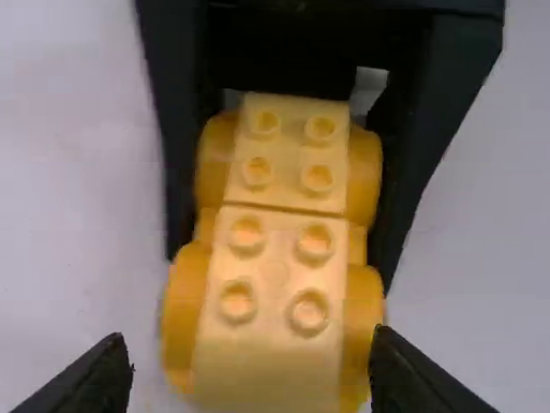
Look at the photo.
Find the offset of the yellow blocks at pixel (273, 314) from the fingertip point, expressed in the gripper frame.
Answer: Right: 1 cm, up: 0 cm, forward: 1 cm.
